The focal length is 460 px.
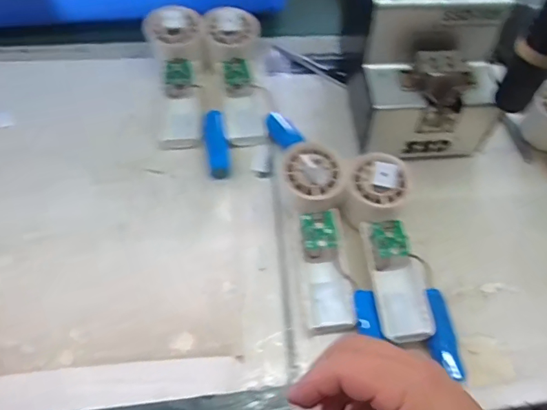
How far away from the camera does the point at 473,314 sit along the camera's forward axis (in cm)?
37.2

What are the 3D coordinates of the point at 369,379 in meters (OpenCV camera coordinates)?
(0.053, 0.095, 0.245)

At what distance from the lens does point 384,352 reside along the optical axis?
25.8cm

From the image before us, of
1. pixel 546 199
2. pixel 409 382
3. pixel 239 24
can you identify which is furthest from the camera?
pixel 239 24

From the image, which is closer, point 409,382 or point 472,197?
point 409,382

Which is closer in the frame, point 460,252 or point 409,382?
point 409,382

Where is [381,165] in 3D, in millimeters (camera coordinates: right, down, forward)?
(93, -34, 384)

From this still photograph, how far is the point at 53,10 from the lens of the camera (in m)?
0.539

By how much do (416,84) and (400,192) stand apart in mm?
99

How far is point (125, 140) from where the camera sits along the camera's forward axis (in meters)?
0.476

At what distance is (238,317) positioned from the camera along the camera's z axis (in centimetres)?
38.1

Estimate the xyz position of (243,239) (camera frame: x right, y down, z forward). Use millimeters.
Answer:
(-26, 31, 419)

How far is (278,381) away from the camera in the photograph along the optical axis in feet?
1.148

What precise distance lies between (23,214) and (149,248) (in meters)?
0.115

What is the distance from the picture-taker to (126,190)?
449 millimetres

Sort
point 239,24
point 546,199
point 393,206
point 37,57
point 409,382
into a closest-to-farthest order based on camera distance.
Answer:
point 409,382, point 393,206, point 546,199, point 239,24, point 37,57

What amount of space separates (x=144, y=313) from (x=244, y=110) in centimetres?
21.9

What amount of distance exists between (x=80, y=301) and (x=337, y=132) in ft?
0.972

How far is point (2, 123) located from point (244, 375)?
1.186 ft

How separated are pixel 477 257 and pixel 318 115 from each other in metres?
0.229

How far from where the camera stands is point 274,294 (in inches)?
15.23

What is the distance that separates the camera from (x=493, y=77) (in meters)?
0.410

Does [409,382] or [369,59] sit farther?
[369,59]
